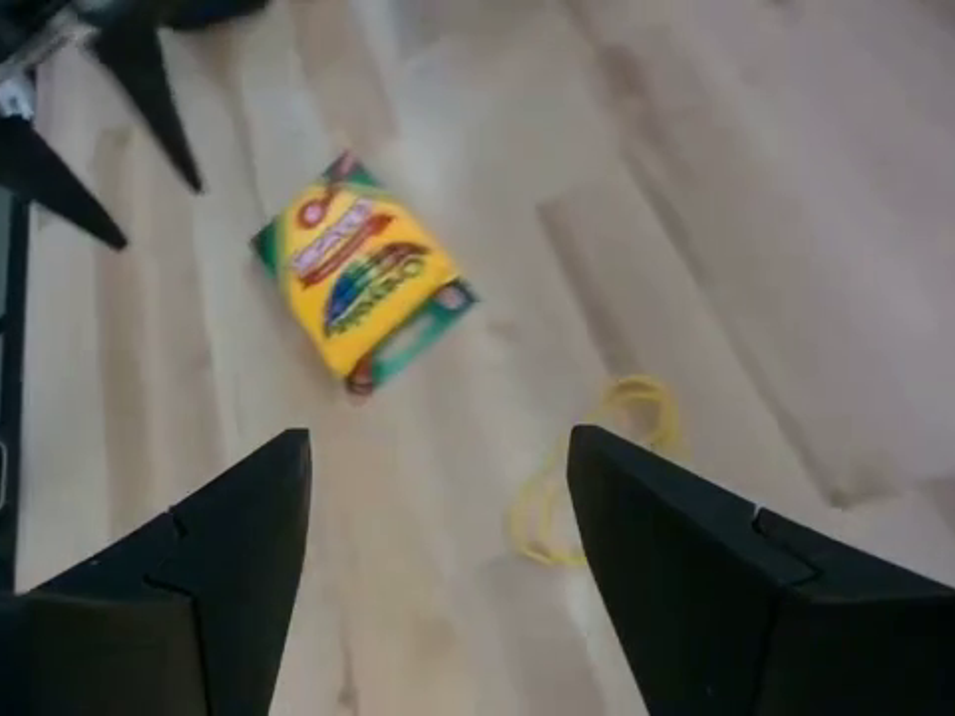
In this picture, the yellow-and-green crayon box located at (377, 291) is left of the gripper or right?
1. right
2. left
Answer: 2.
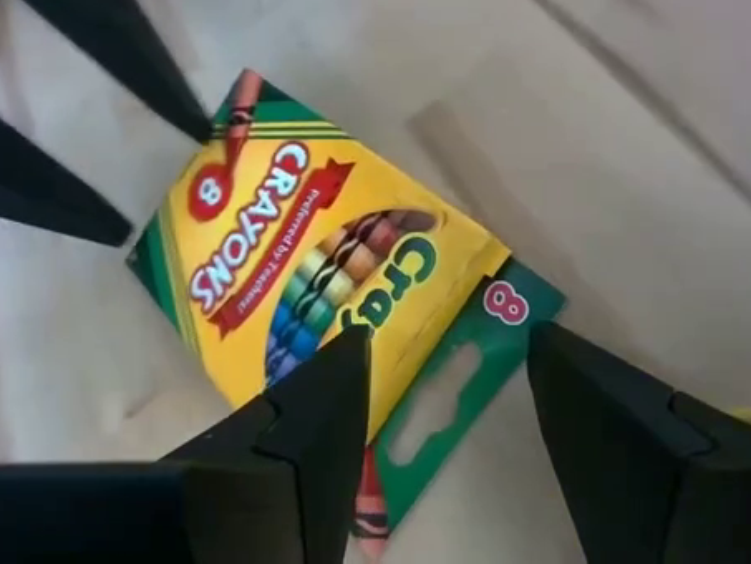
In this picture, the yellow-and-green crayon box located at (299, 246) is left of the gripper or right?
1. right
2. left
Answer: 2.
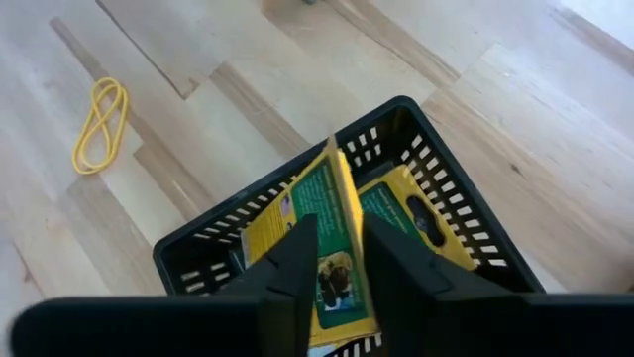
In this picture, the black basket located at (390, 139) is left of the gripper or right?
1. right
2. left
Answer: 1.
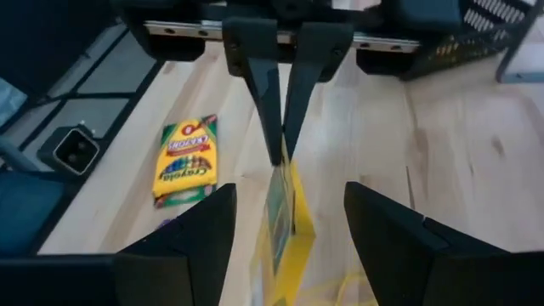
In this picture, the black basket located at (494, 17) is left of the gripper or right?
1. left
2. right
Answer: 2.
